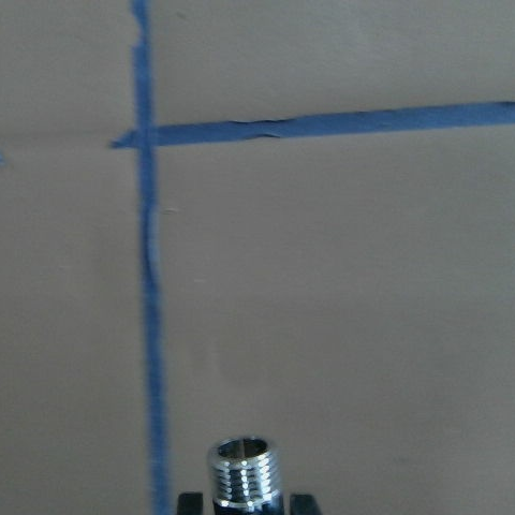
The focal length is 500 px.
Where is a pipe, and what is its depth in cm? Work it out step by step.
Location: (243, 472)
Edges: (211, 479), (280, 474)
Apparent size = √((280 − 211)² + (479 − 474)²) = 69 px
Physical size ≈ 2.0 cm
Depth = focal length × physical size / apparent size = 500 × 2.0 / 69 = 14.5 cm
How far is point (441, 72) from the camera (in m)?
0.22
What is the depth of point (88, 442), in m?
0.26
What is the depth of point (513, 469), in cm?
21.6
